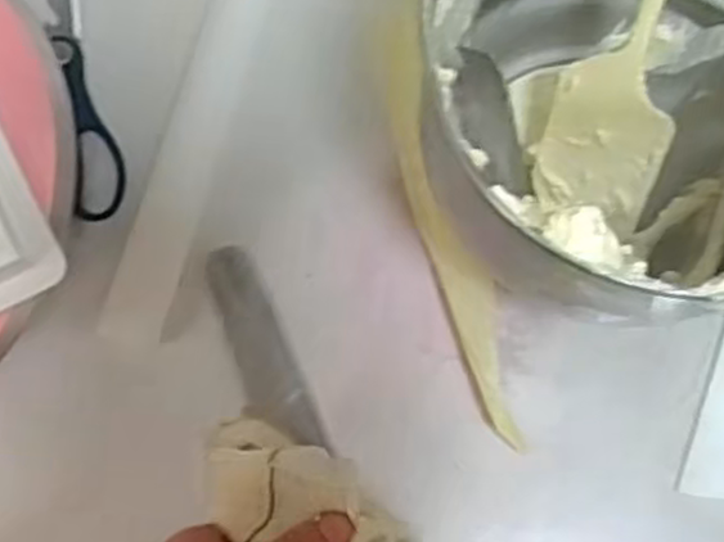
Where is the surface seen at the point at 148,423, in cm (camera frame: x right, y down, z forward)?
(-12.7, 9.1, 56.3)

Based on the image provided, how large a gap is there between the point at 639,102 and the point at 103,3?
0.339 meters

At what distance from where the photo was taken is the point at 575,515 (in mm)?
585

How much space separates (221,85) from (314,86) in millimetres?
57

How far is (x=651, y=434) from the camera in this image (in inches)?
22.99

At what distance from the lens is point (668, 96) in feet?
1.941

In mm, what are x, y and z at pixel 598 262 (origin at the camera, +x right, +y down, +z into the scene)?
(94, -3, 383)

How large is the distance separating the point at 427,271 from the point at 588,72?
150 mm

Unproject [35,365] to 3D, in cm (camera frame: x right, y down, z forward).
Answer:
(-19.4, 5.7, 56.4)

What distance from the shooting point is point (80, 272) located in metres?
0.596

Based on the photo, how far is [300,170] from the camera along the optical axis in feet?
1.969

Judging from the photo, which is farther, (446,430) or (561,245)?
(446,430)

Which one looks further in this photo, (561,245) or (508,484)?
(508,484)

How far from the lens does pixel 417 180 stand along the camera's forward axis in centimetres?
58.8

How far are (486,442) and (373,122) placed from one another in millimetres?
210

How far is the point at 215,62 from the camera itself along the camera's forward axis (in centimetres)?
60.0

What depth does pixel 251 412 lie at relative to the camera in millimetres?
482

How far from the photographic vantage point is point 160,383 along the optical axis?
57.2 cm

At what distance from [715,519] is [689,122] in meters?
0.238

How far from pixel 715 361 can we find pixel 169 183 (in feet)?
1.138
